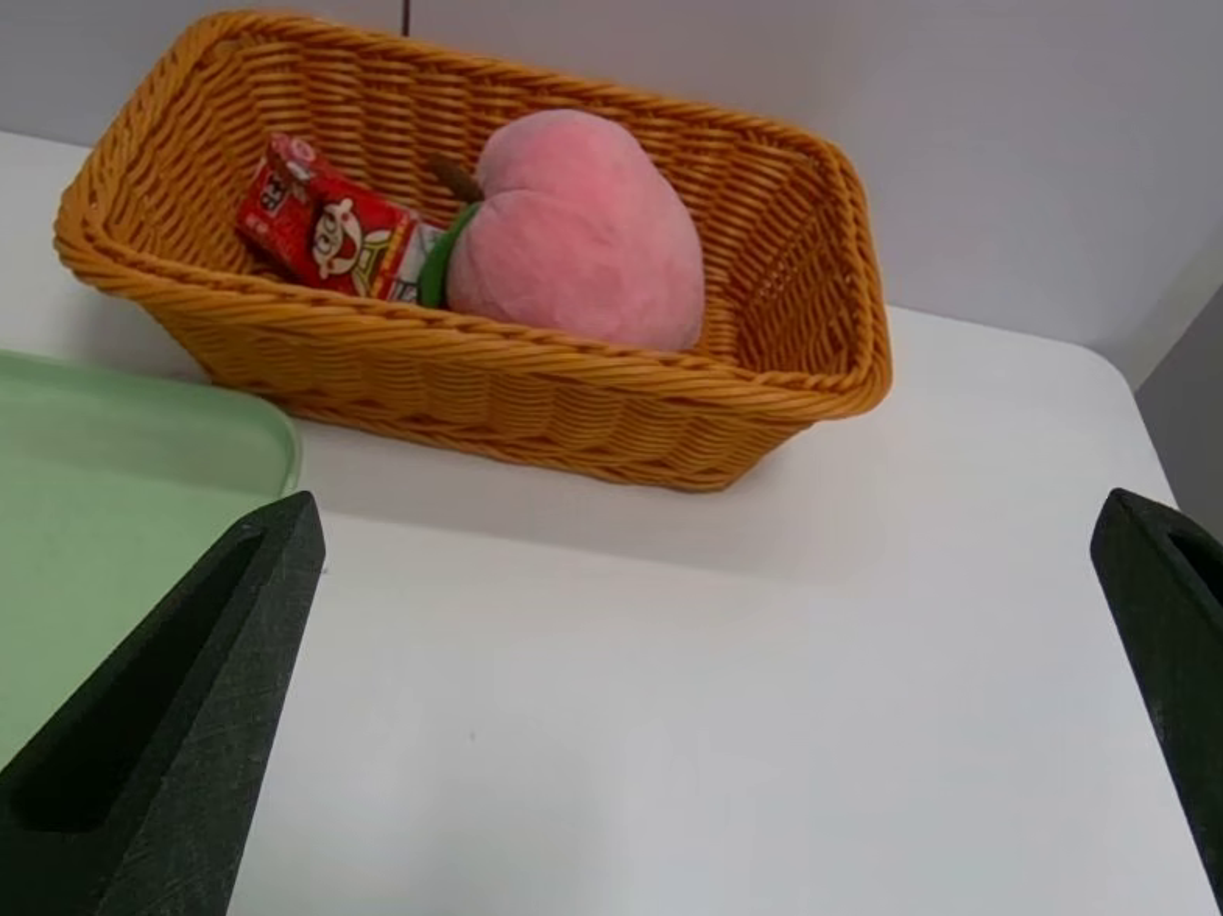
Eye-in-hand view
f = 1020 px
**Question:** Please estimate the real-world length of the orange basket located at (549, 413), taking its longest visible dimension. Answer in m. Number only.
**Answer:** 0.294

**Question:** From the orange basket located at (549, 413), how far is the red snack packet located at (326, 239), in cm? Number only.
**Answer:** 12.1

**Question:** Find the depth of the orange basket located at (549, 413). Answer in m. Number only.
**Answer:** 0.381

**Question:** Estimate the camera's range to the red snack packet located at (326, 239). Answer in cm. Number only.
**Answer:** 40.6

